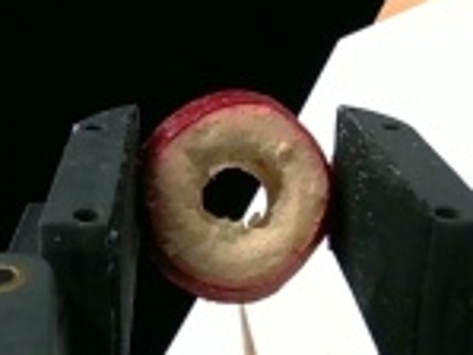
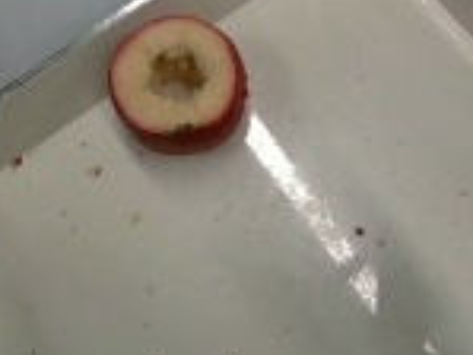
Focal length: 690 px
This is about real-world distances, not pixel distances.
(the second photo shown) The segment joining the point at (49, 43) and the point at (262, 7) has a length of 0.2 ft.
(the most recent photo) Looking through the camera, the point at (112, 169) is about 0.5 ft away.
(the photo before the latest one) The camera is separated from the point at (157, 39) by 4.3 ft.
